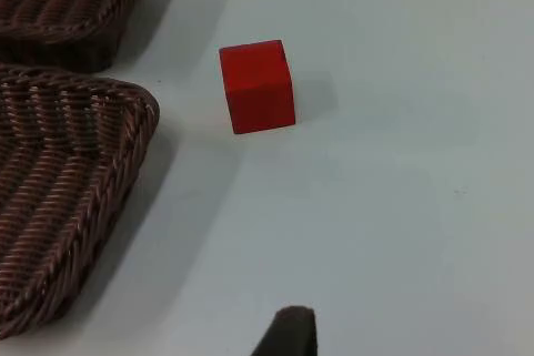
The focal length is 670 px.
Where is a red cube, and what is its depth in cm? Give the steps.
Location: (259, 85)
Edge pixels: (251, 44), (265, 130)
Span in pixels = √((265 - 251)² + (130 - 44)²) = 87 px
Physical span ≈ 6.7 cm
Depth = focal length × physical span / span in pixels = 670 × 6.7 / 87 = 51.6 cm
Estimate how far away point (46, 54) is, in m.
0.535
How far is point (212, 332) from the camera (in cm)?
41.9
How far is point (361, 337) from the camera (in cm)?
41.3
